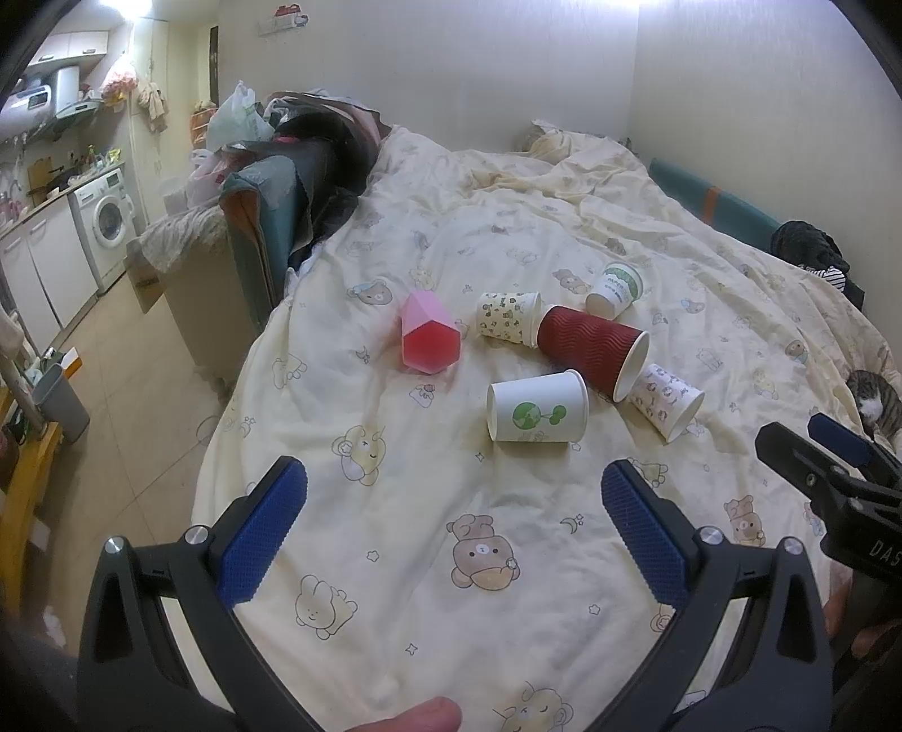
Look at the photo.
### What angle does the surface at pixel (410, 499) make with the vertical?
90 deg

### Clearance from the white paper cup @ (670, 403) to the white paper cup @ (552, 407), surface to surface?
89 mm

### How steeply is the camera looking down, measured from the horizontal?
44 deg

